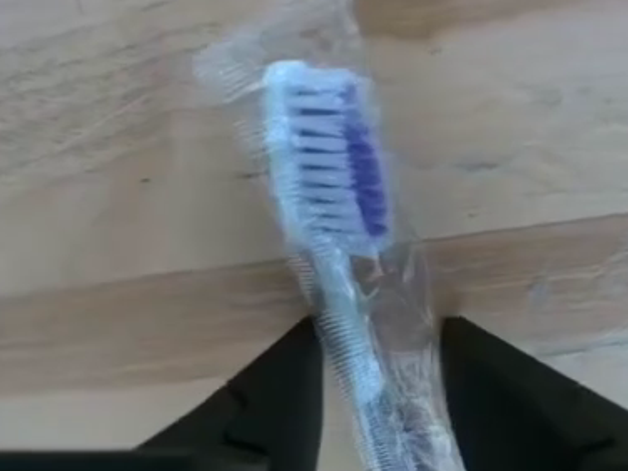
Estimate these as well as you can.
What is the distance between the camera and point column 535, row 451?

About 2.6 in.

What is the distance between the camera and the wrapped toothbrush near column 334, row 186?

About 3.4 in.

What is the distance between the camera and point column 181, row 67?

About 3.2 in.

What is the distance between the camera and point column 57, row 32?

About 3.3 in.

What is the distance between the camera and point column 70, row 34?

About 3.3 in.

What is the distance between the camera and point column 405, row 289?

About 3.7 in.

